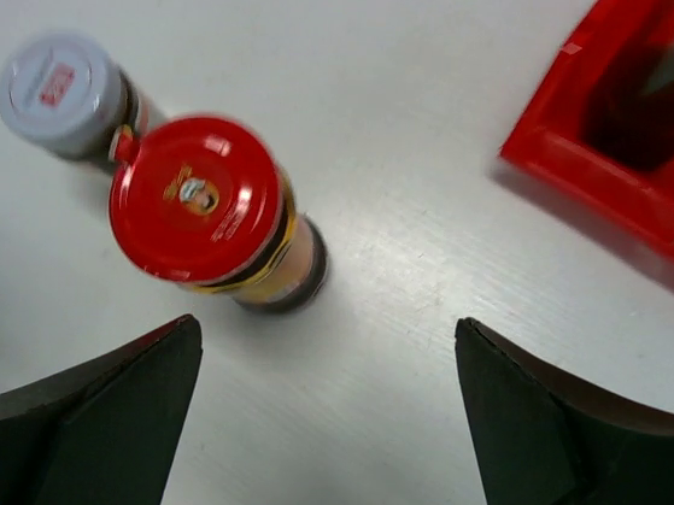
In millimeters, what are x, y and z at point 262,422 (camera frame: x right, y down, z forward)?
(-45, 102, 279)

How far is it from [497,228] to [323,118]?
0.13m

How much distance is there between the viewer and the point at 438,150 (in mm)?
302

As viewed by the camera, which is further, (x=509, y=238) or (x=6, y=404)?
(x=509, y=238)

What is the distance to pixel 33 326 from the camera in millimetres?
312

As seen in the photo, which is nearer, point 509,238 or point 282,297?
point 282,297

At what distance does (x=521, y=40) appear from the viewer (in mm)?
311

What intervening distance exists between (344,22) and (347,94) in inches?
2.16

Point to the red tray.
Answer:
(588,147)

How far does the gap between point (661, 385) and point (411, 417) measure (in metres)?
0.14

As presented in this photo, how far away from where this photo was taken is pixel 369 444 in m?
0.27

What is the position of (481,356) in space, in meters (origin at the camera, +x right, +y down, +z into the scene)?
(0.037, 0.027, 0.119)

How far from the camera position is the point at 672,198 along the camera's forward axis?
0.23 metres

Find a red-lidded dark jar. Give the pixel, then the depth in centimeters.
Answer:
[203,201], 16.6 centimeters

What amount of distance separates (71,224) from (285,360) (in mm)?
176

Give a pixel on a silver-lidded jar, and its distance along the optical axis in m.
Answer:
(58, 93), 0.234 m

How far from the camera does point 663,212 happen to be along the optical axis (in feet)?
0.78

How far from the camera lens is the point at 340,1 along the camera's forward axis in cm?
33.4

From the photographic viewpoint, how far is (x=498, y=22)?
31.6cm

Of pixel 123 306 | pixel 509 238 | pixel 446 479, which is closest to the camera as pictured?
pixel 446 479
